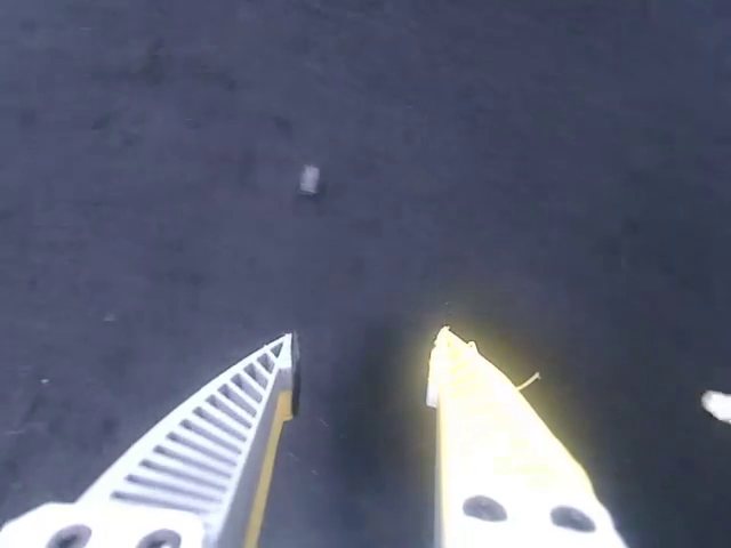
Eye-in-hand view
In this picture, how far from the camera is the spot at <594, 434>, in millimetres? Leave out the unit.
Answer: 145
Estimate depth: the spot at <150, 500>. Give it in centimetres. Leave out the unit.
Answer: 7.6
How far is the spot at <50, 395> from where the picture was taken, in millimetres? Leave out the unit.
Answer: 168
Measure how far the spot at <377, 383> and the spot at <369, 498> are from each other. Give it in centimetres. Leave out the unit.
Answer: 3.2
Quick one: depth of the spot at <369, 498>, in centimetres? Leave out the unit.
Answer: 14.9
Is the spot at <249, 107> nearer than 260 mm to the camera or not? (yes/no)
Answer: Yes.
